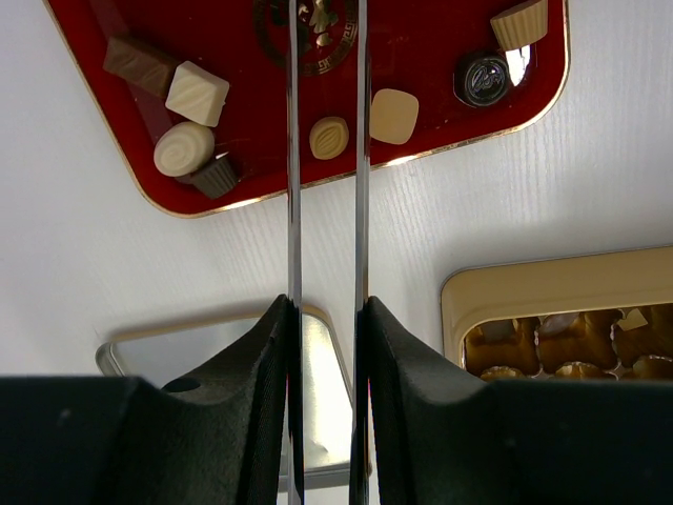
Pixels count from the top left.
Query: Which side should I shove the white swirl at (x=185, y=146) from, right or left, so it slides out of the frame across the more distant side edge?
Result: left
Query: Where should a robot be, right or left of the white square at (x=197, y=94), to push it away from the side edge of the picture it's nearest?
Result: left
